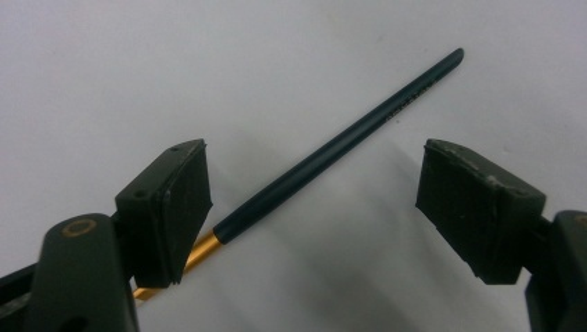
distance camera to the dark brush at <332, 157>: 10.7 cm.
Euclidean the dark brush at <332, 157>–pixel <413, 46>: 5.3 cm.
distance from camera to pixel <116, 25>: 11.6 cm.
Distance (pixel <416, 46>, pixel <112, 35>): 11.6 cm.
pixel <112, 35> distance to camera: 11.6 cm.
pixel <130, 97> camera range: 11.4 cm.
